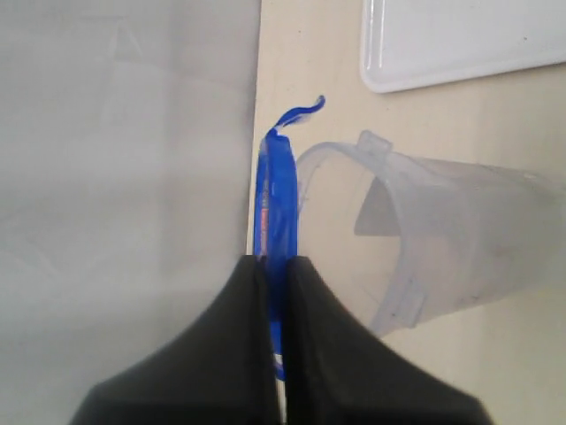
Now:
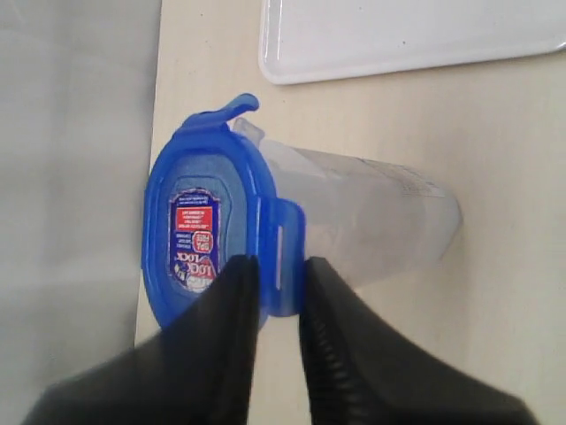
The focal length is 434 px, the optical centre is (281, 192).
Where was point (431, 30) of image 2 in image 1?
[558, 24]
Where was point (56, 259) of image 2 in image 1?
[170, 268]
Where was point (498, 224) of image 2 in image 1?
out of view
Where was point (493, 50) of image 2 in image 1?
out of view
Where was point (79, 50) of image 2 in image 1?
[188, 74]
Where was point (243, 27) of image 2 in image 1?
[342, 39]
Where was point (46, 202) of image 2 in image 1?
[161, 215]
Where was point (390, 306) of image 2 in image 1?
[518, 325]
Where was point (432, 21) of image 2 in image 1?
[558, 14]
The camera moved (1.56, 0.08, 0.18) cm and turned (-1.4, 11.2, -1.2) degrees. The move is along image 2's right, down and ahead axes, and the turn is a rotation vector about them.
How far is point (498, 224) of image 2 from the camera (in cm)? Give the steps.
Same point in image 1: out of view, so can't triangulate
Depth by eye ~ 24.9 cm
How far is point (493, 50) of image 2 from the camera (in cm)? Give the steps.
Same point in image 1: out of view, so can't triangulate
Depth by eye ~ 24.9 cm
